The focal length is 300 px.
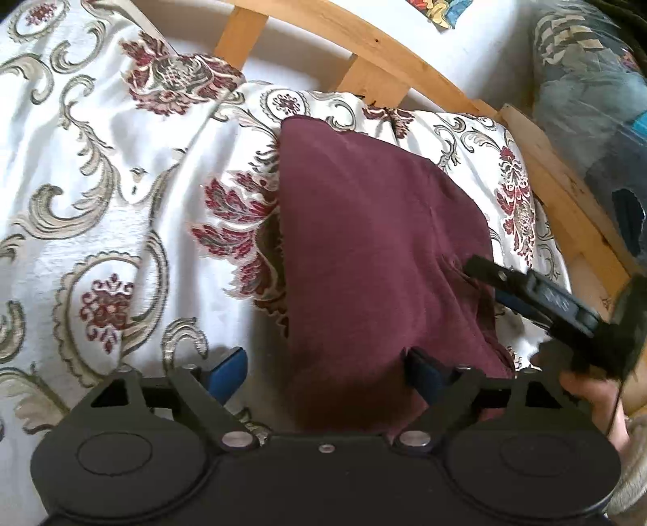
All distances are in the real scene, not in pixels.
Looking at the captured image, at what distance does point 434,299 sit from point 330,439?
0.485ft

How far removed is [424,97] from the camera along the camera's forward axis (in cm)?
45.2

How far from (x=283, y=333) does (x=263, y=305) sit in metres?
0.022

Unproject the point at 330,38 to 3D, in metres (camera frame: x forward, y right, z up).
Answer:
(0.310, 0.005, 0.321)

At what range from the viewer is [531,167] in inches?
18.77

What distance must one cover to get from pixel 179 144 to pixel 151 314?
0.150 meters

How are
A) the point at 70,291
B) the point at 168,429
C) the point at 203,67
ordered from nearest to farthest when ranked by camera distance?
the point at 168,429
the point at 70,291
the point at 203,67

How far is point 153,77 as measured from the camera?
0.719 feet

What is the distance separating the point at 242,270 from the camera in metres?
0.189

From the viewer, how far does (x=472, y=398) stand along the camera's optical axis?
3.00 inches

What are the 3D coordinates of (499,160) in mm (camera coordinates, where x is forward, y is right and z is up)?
(389, 266, 183)

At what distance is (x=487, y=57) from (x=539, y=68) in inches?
4.59

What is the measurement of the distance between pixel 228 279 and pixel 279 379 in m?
0.068

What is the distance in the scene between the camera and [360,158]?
237 millimetres

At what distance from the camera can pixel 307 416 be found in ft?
0.440

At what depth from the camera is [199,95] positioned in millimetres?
248

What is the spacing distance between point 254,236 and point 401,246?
10.0cm

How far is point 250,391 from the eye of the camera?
0.158m

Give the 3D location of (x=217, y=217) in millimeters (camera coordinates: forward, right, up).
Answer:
(193, -74, 42)

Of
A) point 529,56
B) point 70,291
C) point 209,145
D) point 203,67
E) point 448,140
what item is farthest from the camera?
point 529,56

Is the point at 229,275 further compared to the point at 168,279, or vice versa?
the point at 229,275

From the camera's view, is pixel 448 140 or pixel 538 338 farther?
pixel 448 140

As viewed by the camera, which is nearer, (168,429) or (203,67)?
(168,429)
